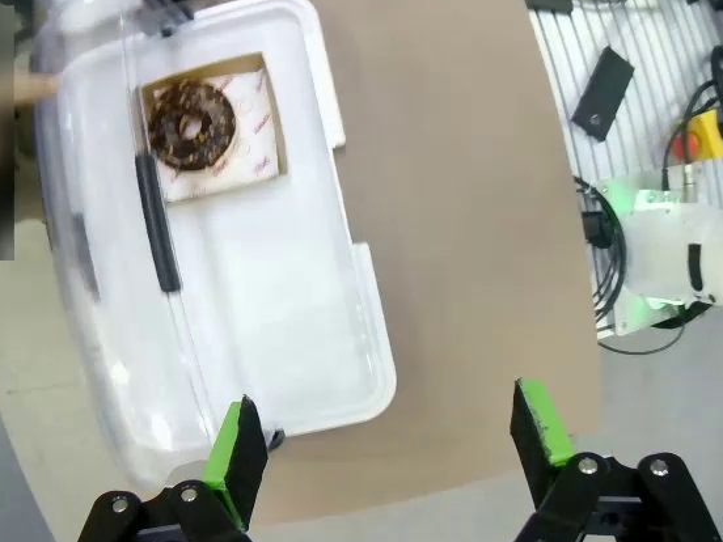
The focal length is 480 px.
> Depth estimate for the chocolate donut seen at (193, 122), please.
439 millimeters
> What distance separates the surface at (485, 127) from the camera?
485 millimeters
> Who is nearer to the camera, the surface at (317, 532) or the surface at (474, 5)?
the surface at (474, 5)
